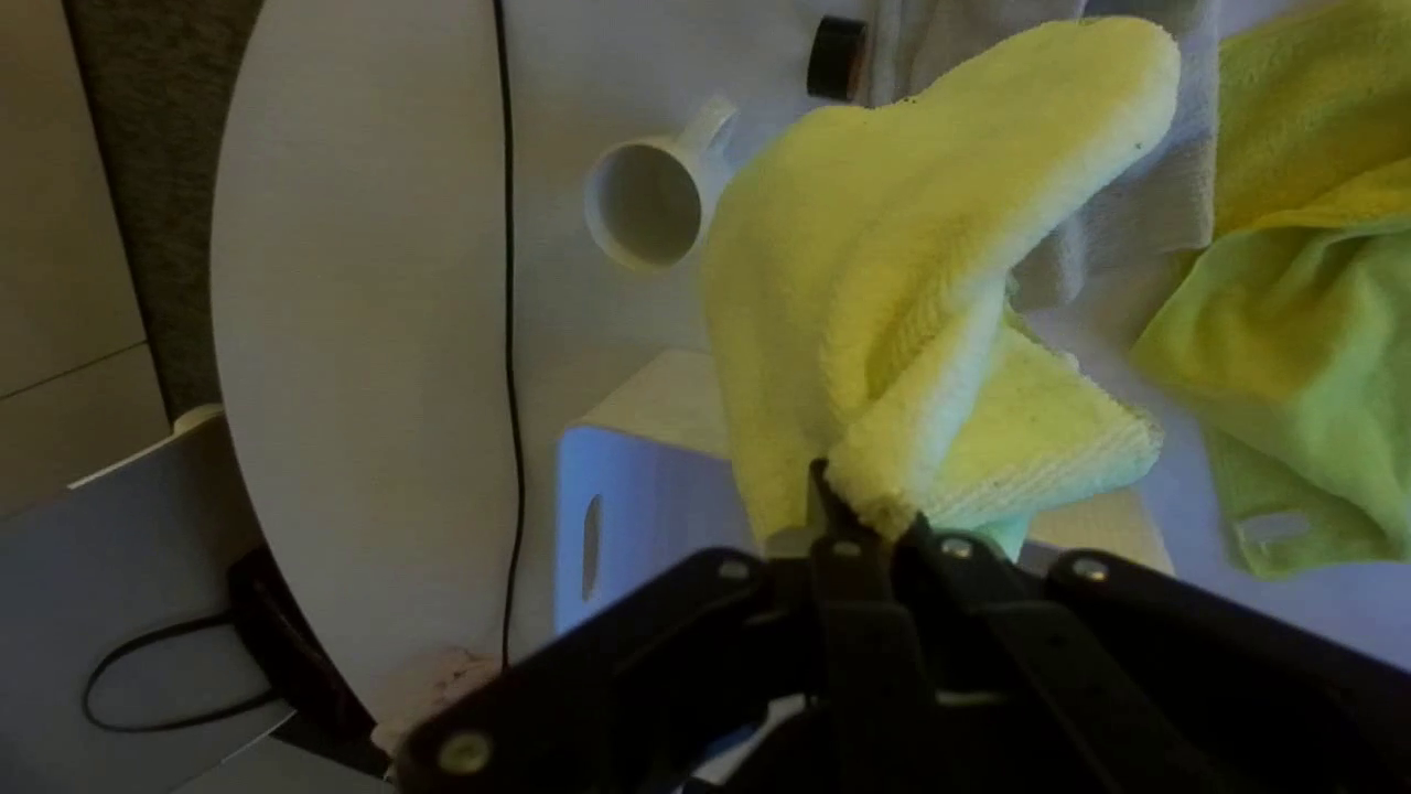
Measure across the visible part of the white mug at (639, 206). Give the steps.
Real size ≈ 10.2 cm
Endpoints: (590, 231), (726, 165)
Apparent size = √((726 − 590)² + (231 − 165)²) = 151 px
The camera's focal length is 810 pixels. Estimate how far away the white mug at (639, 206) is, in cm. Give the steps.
Distance from the camera = focal length × real size / apparent size = 810 × 10.2 / 151 = 54.7 cm
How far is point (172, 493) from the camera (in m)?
1.01
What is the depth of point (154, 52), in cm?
158.3
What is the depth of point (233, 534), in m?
1.09
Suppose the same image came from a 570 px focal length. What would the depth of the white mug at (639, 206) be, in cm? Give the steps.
Distance from the camera = focal length × real size / apparent size = 570 × 10.2 / 151 = 38.5 cm
